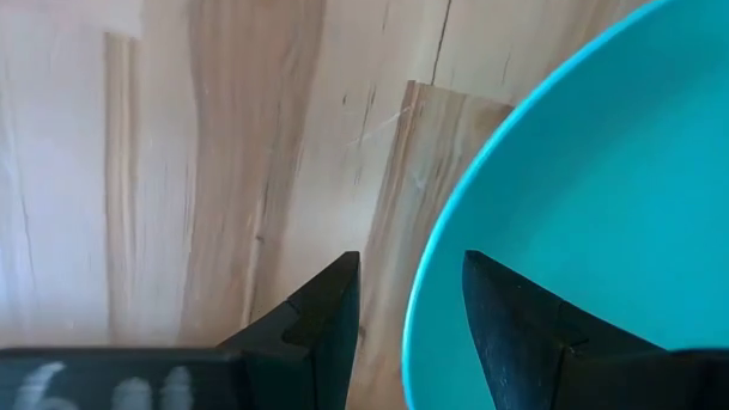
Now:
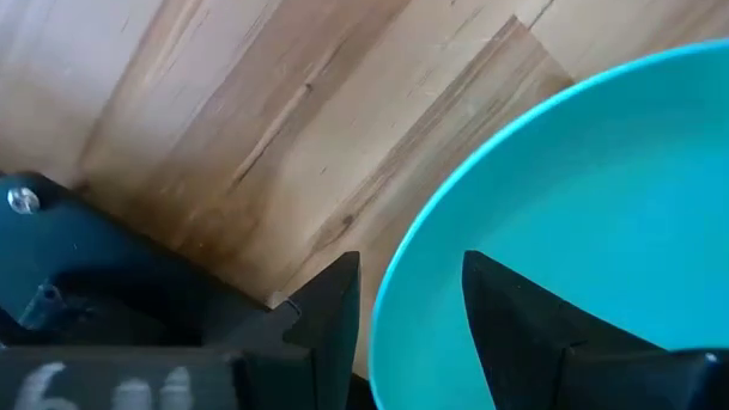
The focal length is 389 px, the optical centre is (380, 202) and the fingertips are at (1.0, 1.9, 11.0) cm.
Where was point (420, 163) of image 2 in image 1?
[398, 251]
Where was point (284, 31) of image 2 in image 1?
[212, 204]
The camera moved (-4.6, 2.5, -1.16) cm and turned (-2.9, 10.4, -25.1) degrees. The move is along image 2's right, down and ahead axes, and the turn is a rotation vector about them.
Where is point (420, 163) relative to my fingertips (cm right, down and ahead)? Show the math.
Same point in image 1: (398, 251)
Lens distortion: small
With the camera's turn undone = (398, 251) rotated by (2.9, -10.4, 25.1) degrees = (311, 220)
Shift in x = 311 − 420 = -109 px
Pixels from centre = 311 − 380 = -69 px
Depth = (focal length × move right − pixels from centre × move ahead) ÷ shift = (389 × (-4.6) − (-69) × (-1.16)) ÷ (-109) = (-1789.4 − 80.04) ÷ (-109) = -1869.44 ÷ (-109) = 17.2 cm
Right of the camera = (x − centre x) × depth ÷ focal length = (420 − 380) × 17.2 ÷ 389 = 1.8 cm
Down from the camera = (y − centre y) × depth ÷ focal length = (163 − 202) × 17.2 ÷ 389 = -1.7 cm
From the fingertips = (right, down, depth) − fingertips = (1.8, -1.7, 17.2) − (1.0, 1.9, 11.0) = (0.8, -3.6, 6.2) cm
If I closed now, would that point be between the fingertips? no
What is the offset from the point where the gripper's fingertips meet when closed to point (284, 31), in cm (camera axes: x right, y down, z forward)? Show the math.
Same point in image 1: (212, 204)
Lens distortion: small
With the camera's turn undone = (212, 204) rotated by (2.9, -10.4, 25.1) degrees = (143, 89)
Shift in x = 143 − 284 = -141 px
Pixels from centre = 143 − 380 = -237 px
Depth = (focal length × move right − pixels from centre × move ahead) ÷ shift = (389 × (-4.6) − (-237) × (-1.16)) ÷ (-141) = (-1789.4 − 274.92) ÷ (-141) = -2064.32 ÷ (-141) = 14.6 cm
Right of the camera = (x − centre x) × depth ÷ focal length = (284 − 380) × 14.6 ÷ 389 = -3.6 cm
Down from the camera = (y − centre y) × depth ÷ focal length = (31 − 202) × 14.6 ÷ 389 = -6.4 cm
From the fingertips = (right, down, depth) − fingertips = (-3.6, -6.4, 14.6) − (1.0, 1.9, 11.0) = (-4.6, -8.3, 3.6) cm
If I closed now, would that point be between the fingertips? no
